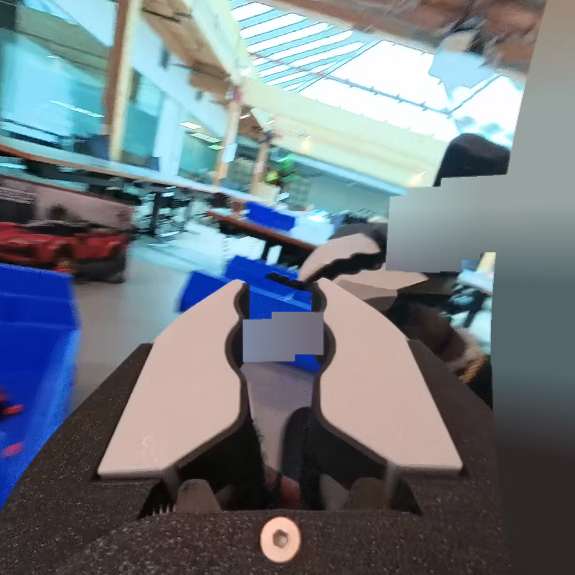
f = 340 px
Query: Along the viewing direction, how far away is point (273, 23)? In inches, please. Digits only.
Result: 192.4
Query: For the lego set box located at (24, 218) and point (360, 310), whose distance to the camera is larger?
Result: lego set box located at (24, 218)
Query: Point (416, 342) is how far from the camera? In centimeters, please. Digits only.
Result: 9.3
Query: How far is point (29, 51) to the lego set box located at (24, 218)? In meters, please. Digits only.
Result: 5.448
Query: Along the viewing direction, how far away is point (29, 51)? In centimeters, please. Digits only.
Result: 427.2
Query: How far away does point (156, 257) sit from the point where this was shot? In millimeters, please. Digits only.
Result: 3321
